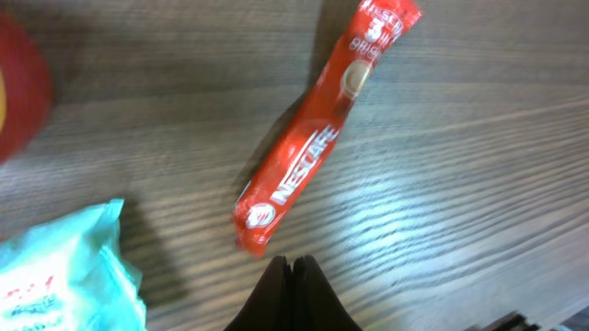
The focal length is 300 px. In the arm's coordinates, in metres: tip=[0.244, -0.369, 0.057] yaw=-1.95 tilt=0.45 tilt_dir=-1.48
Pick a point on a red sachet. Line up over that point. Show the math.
Red sachet: at (385, 17)
Spot straight below the gripper: (250, 211)
Offset right in the picture ≈ 0.064 m
Offset up in the picture ≈ 0.088 m
Picture right, in the arm's axes = (cos(yaw), sin(yaw)) = (cos(-1.95), sin(-1.95)) = (-0.370, -0.929)
Picture up, in the arm's axes = (-sin(yaw), cos(yaw)) = (0.929, -0.370)
Move = offset right × picture right + offset up × picture up = 0.064 × (-0.370, -0.929) + 0.088 × (0.929, -0.370) = (0.058, -0.092) m
Target = tip + move = (0.244, -0.369) + (0.058, -0.092) = (0.302, -0.461) m
Length of the move = √(0.058² + (-0.092)²) = 0.109 m
Already lined up (within 0.02 m)? 0.109 ≥ 0.02, so no
